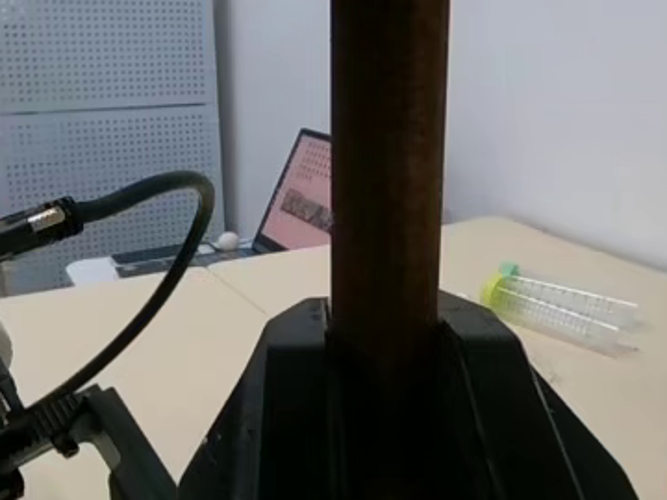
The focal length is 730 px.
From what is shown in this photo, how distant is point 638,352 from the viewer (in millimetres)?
546

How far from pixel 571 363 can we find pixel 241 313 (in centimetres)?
26.4

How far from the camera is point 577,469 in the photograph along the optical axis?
6.5 cm

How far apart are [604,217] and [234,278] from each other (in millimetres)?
387

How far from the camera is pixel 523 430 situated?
67mm

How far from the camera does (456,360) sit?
0.08 m

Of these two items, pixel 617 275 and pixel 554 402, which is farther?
pixel 617 275

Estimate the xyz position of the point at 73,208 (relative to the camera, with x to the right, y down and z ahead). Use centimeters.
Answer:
(-7.2, -1.2, 19.9)

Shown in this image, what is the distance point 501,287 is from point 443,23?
1.911 feet

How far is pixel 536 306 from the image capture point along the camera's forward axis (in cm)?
61.6

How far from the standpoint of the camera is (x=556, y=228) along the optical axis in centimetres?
82.9

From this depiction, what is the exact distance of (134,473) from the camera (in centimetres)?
18.4

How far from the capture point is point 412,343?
79mm

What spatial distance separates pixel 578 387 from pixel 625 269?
0.26 meters

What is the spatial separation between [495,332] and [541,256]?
2.319 ft

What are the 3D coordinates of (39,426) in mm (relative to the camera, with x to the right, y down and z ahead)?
(-81, 49, 197)

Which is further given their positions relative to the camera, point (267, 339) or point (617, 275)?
point (617, 275)

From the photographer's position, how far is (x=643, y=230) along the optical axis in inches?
28.74

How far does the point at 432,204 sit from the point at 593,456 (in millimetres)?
29

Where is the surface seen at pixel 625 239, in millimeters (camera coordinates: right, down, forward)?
(294, -10, 752)
